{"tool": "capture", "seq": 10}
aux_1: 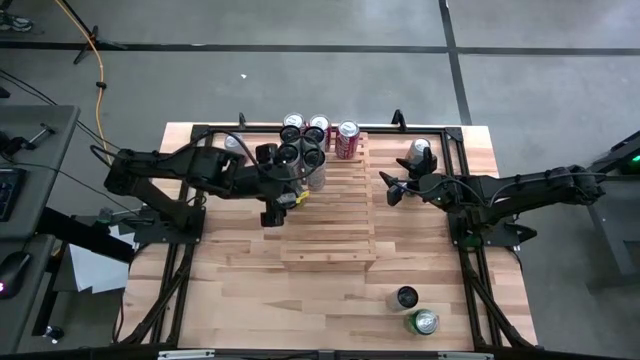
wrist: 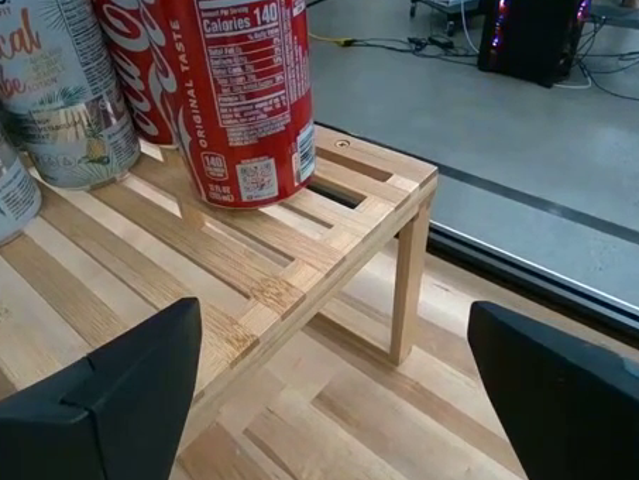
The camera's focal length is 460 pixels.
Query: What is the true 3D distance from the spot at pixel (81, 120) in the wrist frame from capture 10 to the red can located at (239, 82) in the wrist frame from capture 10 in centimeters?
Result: It's about 9.9 centimetres.
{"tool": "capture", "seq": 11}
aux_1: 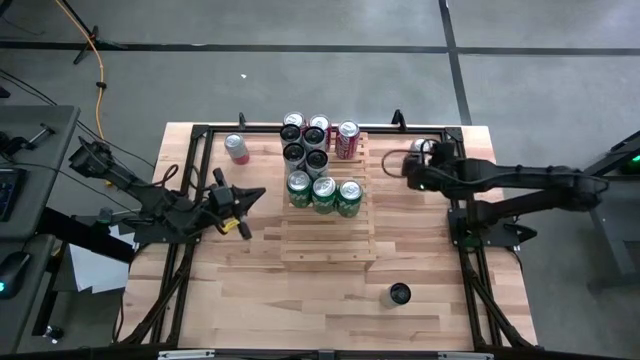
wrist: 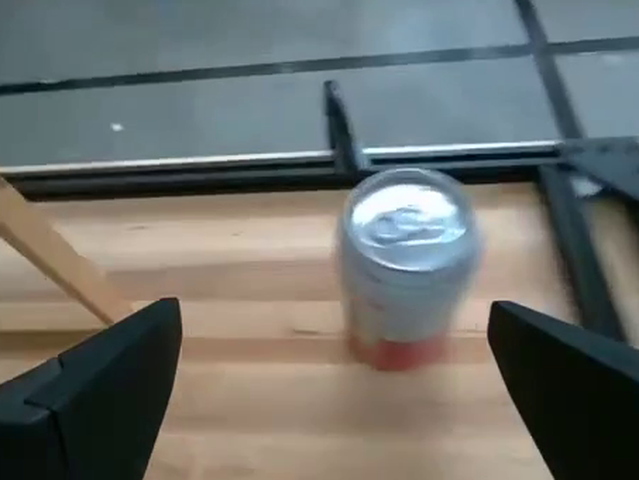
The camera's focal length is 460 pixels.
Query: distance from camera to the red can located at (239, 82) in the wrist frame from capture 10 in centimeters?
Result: 17.4 centimetres, roughly.
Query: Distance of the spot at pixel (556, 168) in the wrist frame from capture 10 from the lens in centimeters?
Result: Looks like 199.6 centimetres.
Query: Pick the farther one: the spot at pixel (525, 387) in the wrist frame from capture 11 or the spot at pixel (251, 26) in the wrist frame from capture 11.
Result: The spot at pixel (251, 26) in the wrist frame from capture 11 is more distant.
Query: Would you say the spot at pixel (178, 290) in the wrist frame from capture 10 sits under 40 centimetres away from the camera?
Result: Yes.
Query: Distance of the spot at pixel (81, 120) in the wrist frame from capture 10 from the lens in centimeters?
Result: Around 22.1 centimetres.
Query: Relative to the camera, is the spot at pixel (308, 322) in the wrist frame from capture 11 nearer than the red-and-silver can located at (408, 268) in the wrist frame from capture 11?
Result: No.
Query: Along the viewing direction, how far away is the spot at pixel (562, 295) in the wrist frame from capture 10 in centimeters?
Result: The camera is 37.4 centimetres from the spot at pixel (562, 295) in the wrist frame from capture 10.
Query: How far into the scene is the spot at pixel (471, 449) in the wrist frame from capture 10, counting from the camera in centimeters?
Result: Looks like 30.0 centimetres.
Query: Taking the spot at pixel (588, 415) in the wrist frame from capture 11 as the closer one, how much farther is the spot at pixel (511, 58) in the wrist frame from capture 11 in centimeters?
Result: By about 168.8 centimetres.
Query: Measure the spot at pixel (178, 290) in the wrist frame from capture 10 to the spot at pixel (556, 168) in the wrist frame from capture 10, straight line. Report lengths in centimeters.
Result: Somewhere around 213.0 centimetres.
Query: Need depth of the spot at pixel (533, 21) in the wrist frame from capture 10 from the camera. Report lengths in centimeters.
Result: 241.5 centimetres or so.
